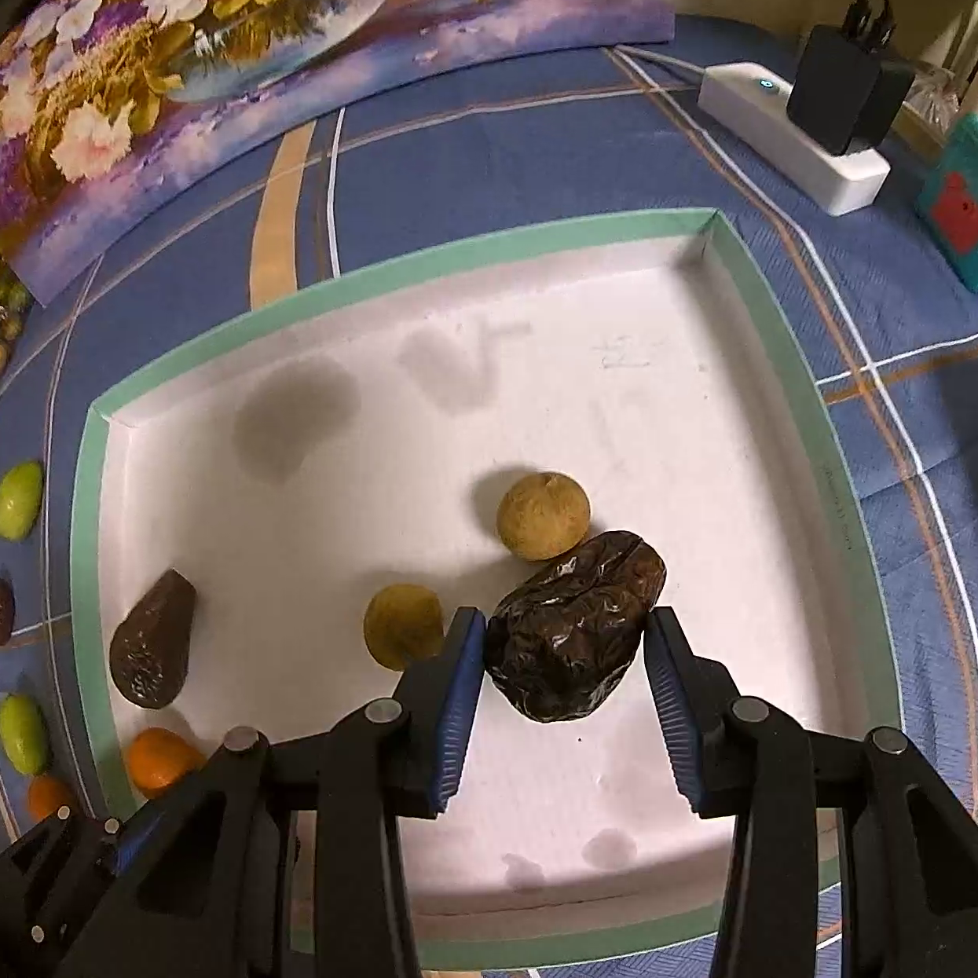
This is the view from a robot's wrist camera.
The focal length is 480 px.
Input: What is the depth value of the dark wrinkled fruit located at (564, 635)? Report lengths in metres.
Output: 0.109
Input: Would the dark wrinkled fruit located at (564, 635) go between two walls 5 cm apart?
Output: Yes.
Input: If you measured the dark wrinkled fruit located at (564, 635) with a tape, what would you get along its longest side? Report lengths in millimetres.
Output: 54
